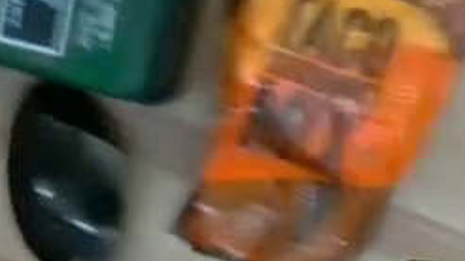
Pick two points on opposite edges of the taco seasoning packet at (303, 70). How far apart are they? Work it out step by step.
True size ≈ 6.6 cm
Opposite edges: (226, 47), (440, 111)
Apparent size = sqrt((440 - 226)^2 + (111 - 47)^2) = 223 px
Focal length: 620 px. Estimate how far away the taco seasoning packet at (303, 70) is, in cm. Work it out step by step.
Distance = focal length * true size / apparent size = 620 * 6.6 / 223 = 18.3 cm
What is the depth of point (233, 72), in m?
0.18
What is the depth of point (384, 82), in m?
0.18
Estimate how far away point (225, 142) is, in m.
0.18
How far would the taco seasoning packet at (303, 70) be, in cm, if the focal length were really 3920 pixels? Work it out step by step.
Distance = focal length * true size / apparent size = 3920 * 6.6 / 223 = 116.0 cm
